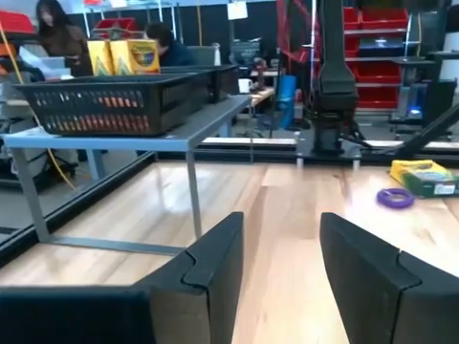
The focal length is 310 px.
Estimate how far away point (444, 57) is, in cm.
334.4
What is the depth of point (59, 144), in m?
0.323
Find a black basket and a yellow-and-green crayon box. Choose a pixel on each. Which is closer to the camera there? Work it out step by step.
Black basket: pixel (137, 105), depth ≈ 28.8 cm
Yellow-and-green crayon box: pixel (133, 52), depth ≈ 40.9 cm
Compare the depths: 28.8 < 40.9
Closer: black basket
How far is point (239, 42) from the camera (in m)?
3.651
